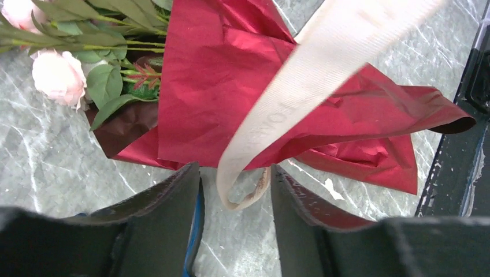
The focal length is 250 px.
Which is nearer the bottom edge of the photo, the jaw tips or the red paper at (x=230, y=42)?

The jaw tips.

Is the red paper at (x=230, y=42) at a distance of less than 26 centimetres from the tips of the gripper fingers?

Yes.

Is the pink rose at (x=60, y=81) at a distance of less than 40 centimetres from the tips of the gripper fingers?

Yes.

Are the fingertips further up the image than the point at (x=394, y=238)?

Yes.

